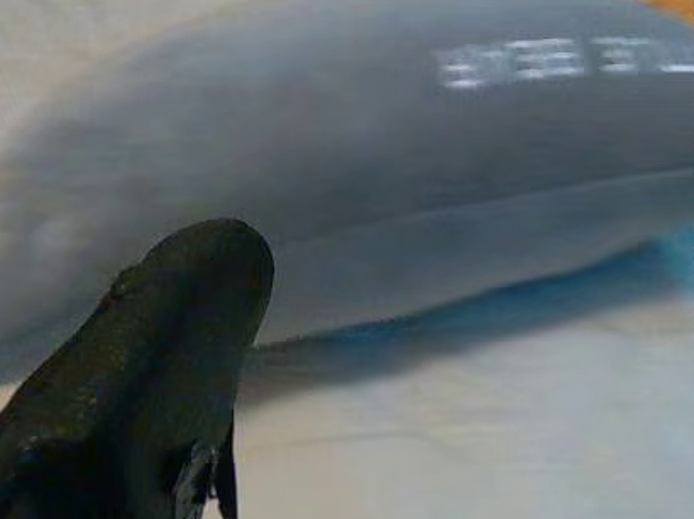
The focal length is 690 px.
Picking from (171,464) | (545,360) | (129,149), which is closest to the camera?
(171,464)

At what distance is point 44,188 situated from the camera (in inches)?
10.64

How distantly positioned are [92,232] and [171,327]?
0.21 meters

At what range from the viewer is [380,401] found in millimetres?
338

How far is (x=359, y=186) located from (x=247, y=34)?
3.51 inches

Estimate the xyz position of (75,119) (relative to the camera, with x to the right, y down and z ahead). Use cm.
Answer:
(-10.6, -5.5, 28.0)

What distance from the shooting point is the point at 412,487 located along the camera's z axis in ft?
1.00

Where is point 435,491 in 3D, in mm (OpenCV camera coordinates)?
(39, 100, 302)

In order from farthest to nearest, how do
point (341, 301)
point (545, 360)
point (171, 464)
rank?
1. point (545, 360)
2. point (341, 301)
3. point (171, 464)

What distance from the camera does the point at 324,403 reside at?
0.34m

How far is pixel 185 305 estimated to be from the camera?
7.7 centimetres

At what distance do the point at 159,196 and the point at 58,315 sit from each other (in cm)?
5.6

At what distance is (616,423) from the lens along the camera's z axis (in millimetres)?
310

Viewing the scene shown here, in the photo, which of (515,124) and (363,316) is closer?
(515,124)

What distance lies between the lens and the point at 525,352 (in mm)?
345

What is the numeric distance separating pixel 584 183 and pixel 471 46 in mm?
77

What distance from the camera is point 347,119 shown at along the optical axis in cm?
27.3

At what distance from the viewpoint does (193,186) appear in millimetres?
267

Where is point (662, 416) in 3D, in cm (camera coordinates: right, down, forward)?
(14.5, 7.3, 30.9)

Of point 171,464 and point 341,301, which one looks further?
point 341,301

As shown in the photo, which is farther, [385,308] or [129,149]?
[385,308]

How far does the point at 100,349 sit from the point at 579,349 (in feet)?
1.01

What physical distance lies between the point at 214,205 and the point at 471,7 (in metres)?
0.14
